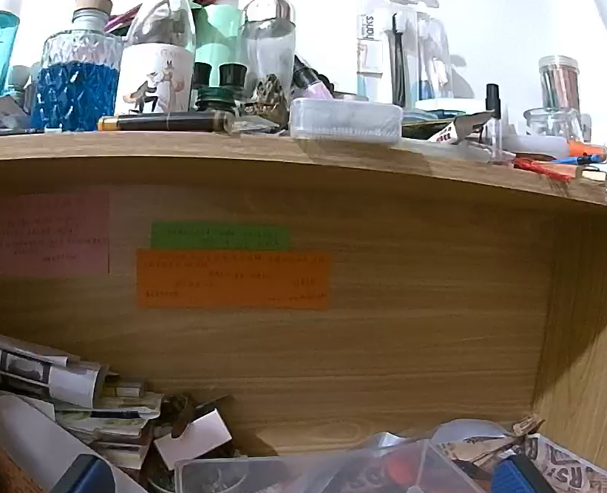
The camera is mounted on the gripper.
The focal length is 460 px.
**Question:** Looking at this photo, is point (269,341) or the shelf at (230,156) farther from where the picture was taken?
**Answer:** Point (269,341) is the more distant one.

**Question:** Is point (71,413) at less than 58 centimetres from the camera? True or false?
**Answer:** true

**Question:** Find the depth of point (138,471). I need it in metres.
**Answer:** Approximately 0.355 metres.

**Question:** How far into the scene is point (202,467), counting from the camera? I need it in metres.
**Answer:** 0.362 metres or so.

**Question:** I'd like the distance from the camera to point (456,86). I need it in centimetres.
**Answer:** Somewhere near 53.7 centimetres.

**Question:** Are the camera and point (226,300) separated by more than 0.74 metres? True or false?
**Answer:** false

